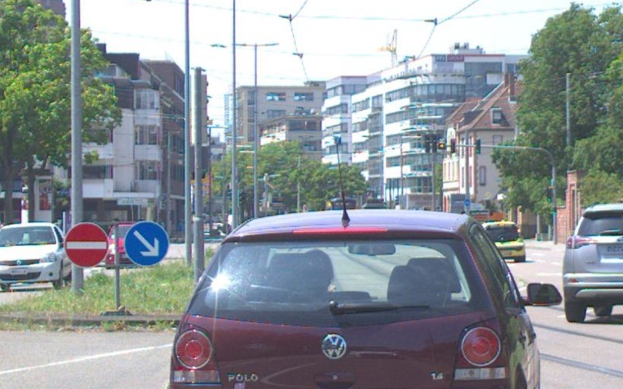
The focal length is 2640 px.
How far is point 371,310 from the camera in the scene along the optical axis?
11.2 m

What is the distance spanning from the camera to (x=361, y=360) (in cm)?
1071

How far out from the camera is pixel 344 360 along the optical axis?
10.8 m

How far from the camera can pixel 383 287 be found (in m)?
11.0

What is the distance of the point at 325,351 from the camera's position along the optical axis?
1088cm

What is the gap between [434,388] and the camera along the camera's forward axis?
35.6 feet

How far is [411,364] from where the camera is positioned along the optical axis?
1084cm
